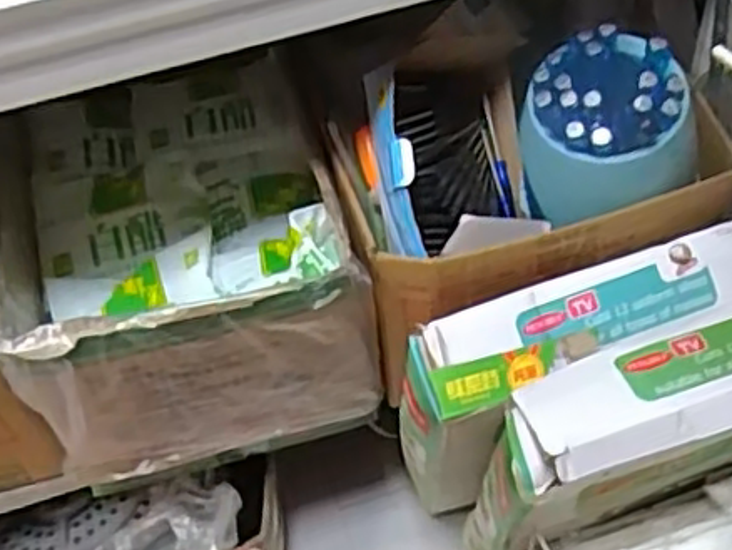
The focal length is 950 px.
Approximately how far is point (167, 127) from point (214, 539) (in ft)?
1.089

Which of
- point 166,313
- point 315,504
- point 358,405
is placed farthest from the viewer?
point 315,504

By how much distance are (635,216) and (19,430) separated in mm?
442

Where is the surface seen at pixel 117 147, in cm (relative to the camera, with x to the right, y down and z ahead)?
(-20.1, -10.3, 77.9)

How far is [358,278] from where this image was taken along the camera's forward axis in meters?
0.598

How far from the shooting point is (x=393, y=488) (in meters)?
0.885

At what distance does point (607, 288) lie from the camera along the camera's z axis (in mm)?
602

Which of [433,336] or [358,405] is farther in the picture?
[358,405]

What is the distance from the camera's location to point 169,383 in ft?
2.040

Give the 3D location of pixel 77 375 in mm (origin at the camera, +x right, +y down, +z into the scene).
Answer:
(-179, 62, 595)

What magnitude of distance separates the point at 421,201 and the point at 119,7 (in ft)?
0.731

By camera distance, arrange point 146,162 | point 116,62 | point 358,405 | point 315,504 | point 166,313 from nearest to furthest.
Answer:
point 116,62
point 166,313
point 358,405
point 146,162
point 315,504

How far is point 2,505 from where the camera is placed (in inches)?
29.73

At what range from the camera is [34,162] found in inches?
30.76

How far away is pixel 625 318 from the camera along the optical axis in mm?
599

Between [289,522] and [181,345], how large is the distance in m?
0.349

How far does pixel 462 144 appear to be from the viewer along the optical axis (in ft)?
2.119

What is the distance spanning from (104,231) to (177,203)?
0.058 meters

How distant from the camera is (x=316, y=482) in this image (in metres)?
0.911

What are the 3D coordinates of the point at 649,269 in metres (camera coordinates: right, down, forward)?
(0.181, -0.003, 0.604)

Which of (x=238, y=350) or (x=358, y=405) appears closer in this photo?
(x=238, y=350)

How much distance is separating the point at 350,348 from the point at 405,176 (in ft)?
0.393

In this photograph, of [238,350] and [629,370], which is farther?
[238,350]
